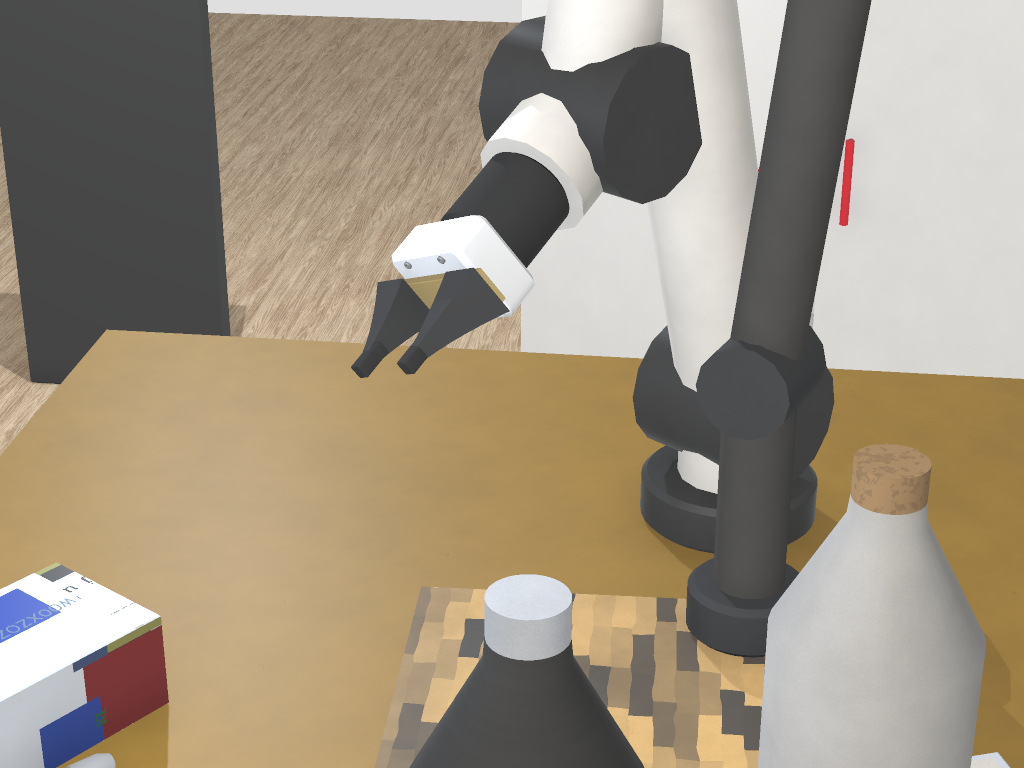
[request] Tell me the distance between the camera and the point at [405, 219]. Roughly is fine.
[reply] 13 feet
[request] Tell me the distance between the camera and the point at [839, 491]. Roughly is fine.
[reply] 4 feet
[request] Tell me the distance between the camera and the point at [677, 528]. Roughly is fine.
[reply] 4 feet
